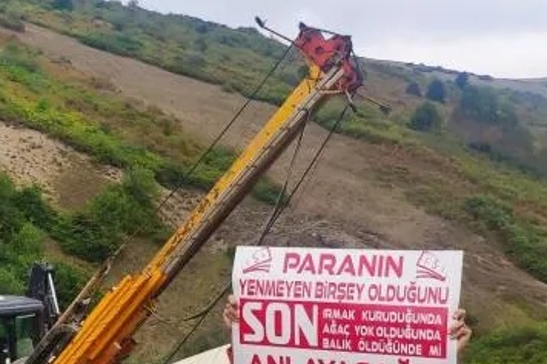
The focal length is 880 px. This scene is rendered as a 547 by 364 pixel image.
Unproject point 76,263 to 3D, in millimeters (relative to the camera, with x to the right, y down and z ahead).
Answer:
(-7357, 3006, 32056)

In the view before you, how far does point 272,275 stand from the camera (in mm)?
3949

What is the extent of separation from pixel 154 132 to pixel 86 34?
105 ft

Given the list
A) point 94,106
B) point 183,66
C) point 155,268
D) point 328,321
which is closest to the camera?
point 328,321

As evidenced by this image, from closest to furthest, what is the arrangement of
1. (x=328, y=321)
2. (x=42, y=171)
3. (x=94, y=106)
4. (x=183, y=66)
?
(x=328, y=321) → (x=42, y=171) → (x=94, y=106) → (x=183, y=66)

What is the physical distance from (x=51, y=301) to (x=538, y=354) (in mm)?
15520

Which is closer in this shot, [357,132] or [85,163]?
[85,163]

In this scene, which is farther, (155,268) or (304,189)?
(304,189)

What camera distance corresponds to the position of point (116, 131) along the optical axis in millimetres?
46095

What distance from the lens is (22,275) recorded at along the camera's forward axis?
90.7 ft

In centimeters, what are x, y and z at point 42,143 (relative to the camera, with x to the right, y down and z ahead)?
(-1070, -180, 4017)

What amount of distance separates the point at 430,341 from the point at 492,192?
49.9m

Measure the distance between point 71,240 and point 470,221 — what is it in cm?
2098

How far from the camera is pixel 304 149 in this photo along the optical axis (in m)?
49.3

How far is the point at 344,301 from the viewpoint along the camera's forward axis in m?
3.77

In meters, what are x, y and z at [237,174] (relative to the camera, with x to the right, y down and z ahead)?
(-0.37, -0.07, 9.00)

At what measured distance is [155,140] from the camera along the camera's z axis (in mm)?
46871

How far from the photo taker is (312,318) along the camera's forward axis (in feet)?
12.6

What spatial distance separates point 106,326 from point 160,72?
200 feet

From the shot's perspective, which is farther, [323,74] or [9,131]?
[9,131]

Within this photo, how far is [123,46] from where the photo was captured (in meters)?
74.4

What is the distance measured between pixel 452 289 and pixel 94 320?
602 cm

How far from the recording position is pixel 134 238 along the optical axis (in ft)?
117
